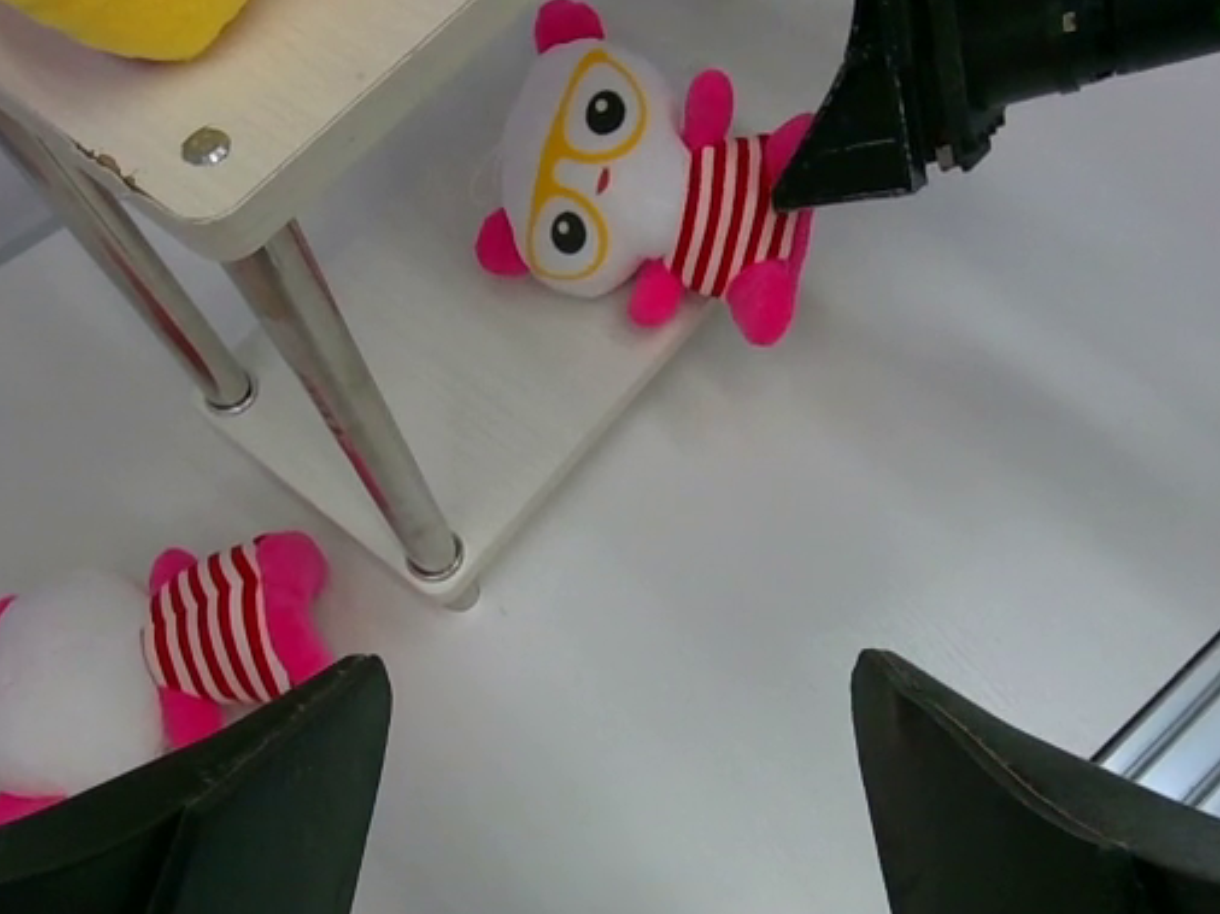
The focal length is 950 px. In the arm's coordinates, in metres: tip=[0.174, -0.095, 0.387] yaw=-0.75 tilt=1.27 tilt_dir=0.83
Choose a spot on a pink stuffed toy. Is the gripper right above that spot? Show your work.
Pink stuffed toy: at (628, 186)
Going straight down, the gripper lands at: (653, 870)
Error right in the picture ≈ -0.006 m
Error up in the picture ≈ 0.321 m
Picture right, in the arm's axes = (cos(yaw), sin(yaw)) = (cos(-0.75), sin(-0.75)) = (0.732, -0.682)
Picture up, in the arm's axes = (-sin(yaw), cos(yaw)) = (0.682, 0.732)
Move = error right × picture right + error up × picture up = -0.006 × (0.732, -0.682) + 0.321 × (0.682, 0.732) = (0.215, 0.239) m
New position = tip + move = (0.174, -0.095) + (0.215, 0.239) = (0.389, 0.144) m
Distance to move = √(0.215² + 0.239²) = 0.321 m
Lined up (within 0.02 m)? 0.321 ≥ 0.02, so no
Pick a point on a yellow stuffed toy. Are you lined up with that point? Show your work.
Yellow stuffed toy: at (155, 18)
Going straight down, the gripper lands at: (653, 870)
Error right in the picture ≈ -0.110 m
Error up in the picture ≈ 0.163 m
Picture right, in the arm's axes = (cos(yaw), sin(yaw)) = (cos(-0.75), sin(-0.75)) = (0.732, -0.682)
Picture up, in the arm's axes = (-sin(yaw), cos(yaw)) = (0.682, 0.732)
Move = error right × picture right + error up × picture up = -0.110 × (0.732, -0.682) + 0.163 × (0.682, 0.732) = (0.031, 0.194) m
New position = tip + move = (0.174, -0.095) + (0.031, 0.194) = (0.205, 0.099) m
Distance to move = √(0.031² + 0.194²) = 0.196 m
Lined up (within 0.02 m)? 0.196 ≥ 0.02, so no
